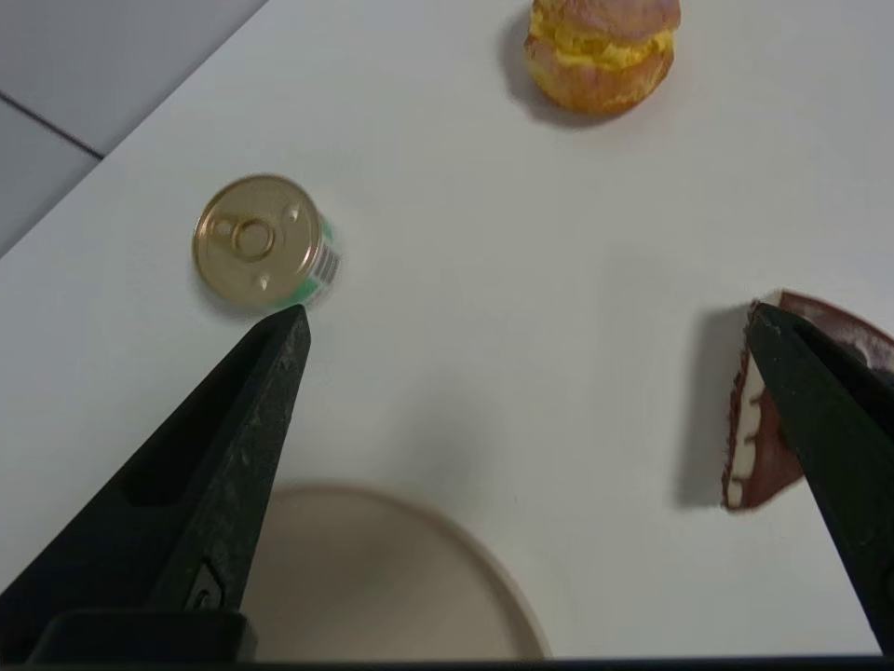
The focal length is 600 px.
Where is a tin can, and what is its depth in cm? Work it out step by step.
Location: (265, 245)
Opposite edges: (193, 241), (336, 241)
Size in the image = 336 - 193 = 143 px
True size ≈ 7.3 cm
Depth = focal length * true size / size in the image = 600 * 7.3 / 143 = 30.6 cm
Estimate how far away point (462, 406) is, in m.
0.304
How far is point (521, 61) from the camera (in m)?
0.335
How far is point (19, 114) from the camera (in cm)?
31.7
